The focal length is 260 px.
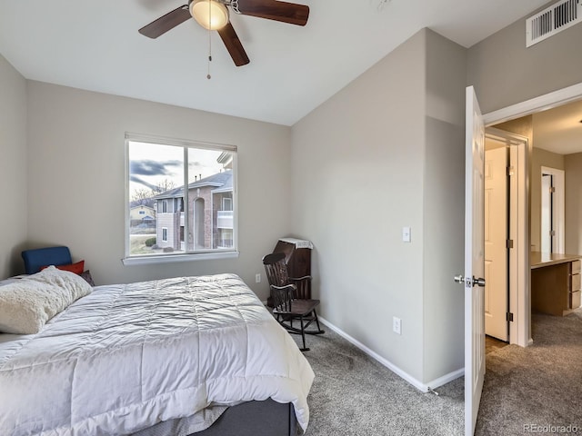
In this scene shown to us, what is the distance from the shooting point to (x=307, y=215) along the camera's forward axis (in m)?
3.55

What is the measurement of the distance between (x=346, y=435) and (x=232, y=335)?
928 millimetres

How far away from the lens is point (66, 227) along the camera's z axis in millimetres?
2797

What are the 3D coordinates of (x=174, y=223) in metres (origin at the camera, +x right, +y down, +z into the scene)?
(-1.51, 0.08, 3.42)

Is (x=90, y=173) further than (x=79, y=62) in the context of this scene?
Yes

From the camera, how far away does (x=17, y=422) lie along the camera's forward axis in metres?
1.00

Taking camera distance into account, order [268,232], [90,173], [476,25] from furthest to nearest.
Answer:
[268,232] > [90,173] > [476,25]

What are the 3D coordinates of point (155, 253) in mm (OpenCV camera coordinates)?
(-1682, 447, 3289)

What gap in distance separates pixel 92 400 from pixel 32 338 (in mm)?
508

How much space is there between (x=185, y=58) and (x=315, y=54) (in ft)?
3.72

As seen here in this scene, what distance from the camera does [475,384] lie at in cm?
160

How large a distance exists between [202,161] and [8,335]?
105 inches

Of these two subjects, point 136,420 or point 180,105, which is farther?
point 180,105

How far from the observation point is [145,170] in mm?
3240

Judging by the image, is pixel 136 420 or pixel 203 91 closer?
pixel 136 420

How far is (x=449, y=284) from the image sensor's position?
2076 mm

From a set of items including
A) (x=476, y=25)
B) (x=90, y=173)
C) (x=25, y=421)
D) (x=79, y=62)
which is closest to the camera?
(x=25, y=421)

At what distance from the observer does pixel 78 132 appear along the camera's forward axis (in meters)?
2.85

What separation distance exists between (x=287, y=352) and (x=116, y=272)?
2.53 m

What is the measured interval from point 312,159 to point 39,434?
315 centimetres

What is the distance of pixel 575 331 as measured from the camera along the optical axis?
2932 millimetres

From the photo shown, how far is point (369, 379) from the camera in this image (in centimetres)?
209

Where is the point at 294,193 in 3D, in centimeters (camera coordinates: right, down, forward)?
(5, -36, 394)
